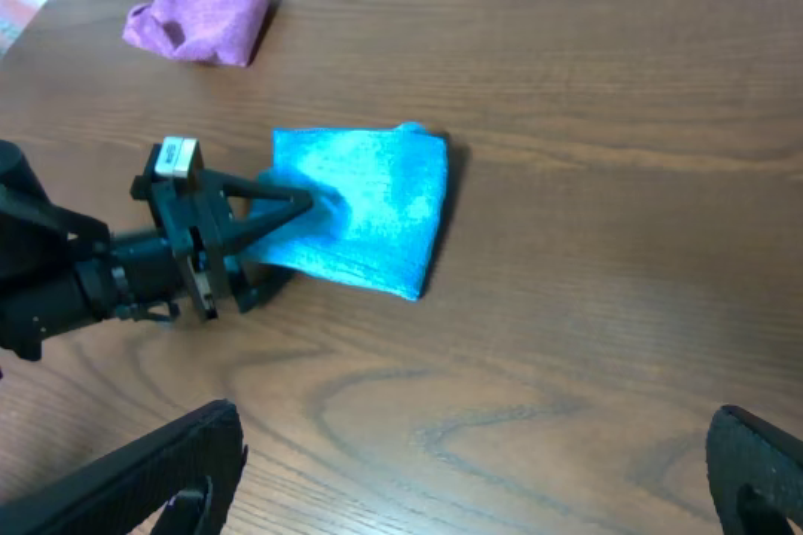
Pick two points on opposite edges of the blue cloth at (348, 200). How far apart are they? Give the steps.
Actual size ≈ 12.6 cm
Edge pixels: (329, 278), (366, 129)
Apparent size = √((366 − 329)² + (278 − 129)²) = 154 px
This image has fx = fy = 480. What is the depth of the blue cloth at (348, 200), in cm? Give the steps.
Distance = focal length × actual size / apparent size = 480 × 12.6 / 154 = 39.3 cm
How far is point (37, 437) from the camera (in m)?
0.421
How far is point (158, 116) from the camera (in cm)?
57.1
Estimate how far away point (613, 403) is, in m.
0.303
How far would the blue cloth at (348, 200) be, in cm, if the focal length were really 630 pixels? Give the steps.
Distance = focal length × actual size / apparent size = 630 × 12.6 / 154 = 51.5 cm
